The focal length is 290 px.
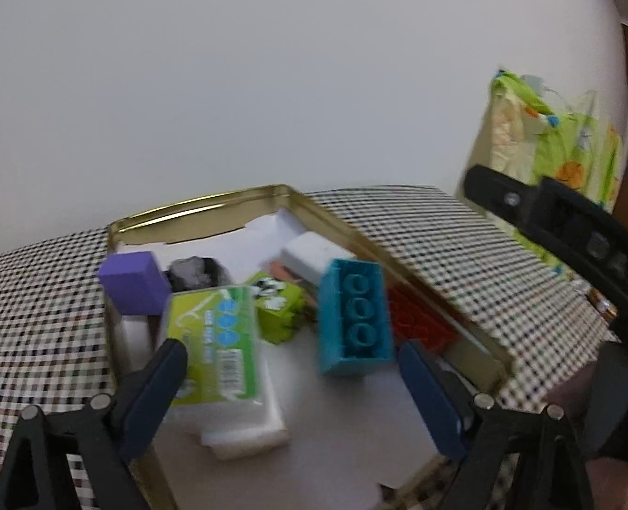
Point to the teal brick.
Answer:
(355, 315)

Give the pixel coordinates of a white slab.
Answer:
(250,430)

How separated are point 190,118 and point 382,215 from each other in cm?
27.6

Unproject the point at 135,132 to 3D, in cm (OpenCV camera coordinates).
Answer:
(-21.2, -15.1, 27.3)

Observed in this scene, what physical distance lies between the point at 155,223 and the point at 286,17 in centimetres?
28.8

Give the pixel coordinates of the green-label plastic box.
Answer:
(217, 346)

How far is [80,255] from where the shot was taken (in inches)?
9.82

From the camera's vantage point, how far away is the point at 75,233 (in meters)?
0.28

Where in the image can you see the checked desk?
[11,318]

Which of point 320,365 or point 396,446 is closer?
point 396,446

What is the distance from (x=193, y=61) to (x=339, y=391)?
1.178 ft

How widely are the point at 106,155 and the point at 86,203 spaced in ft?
0.24

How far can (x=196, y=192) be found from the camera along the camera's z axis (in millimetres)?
353

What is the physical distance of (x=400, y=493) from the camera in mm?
108

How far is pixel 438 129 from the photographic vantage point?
1.431 ft

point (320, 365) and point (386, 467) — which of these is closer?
point (386, 467)

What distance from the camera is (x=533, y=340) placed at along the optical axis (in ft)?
0.68

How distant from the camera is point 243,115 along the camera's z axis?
1.046ft

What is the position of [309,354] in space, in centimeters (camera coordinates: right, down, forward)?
(-0.2, 6.7, 18.6)

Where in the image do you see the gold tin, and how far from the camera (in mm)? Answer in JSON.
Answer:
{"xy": [207, 199], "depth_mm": 270}

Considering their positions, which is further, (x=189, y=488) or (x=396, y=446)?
(x=396, y=446)

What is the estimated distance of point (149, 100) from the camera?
259mm
